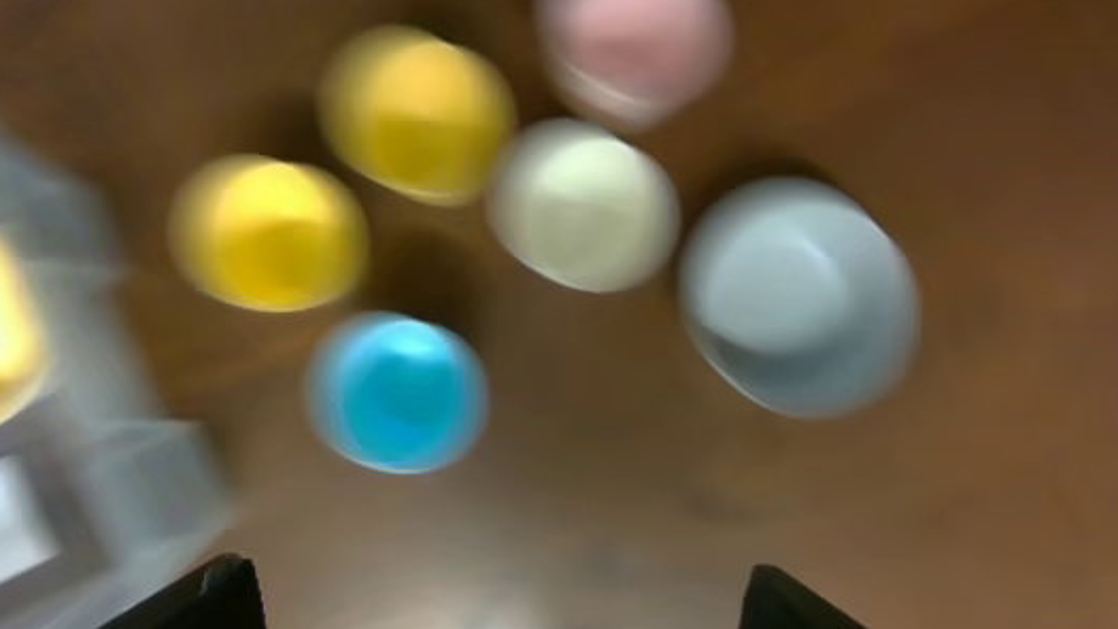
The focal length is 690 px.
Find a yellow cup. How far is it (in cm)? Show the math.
Position in the image: (415, 98)
Endpoints: (380, 180), (447, 45)
Size in the image = √((447 − 380)² + (180 − 45)²) = 151 px
True size ≈ 7.5 cm
Distance = focal length × true size ÷ size in the image = 690 × 7.5 ÷ 151 = 34.3 cm
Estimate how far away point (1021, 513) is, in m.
0.43
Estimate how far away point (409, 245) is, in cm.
42.7
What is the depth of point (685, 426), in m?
0.43
